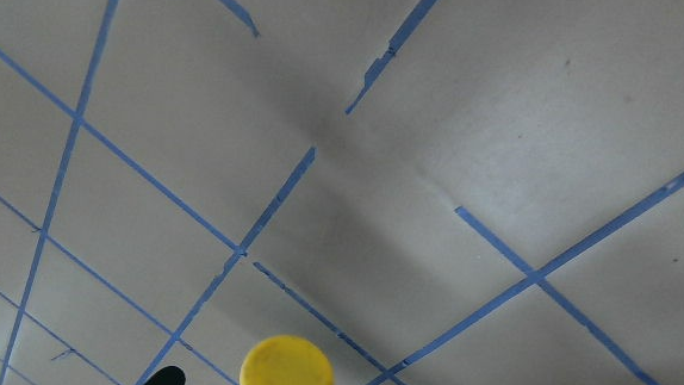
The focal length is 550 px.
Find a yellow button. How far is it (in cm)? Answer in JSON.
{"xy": [285, 379], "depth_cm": 41.8}
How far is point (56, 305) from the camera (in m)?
0.903
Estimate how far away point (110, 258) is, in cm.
77.1
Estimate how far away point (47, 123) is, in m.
0.659
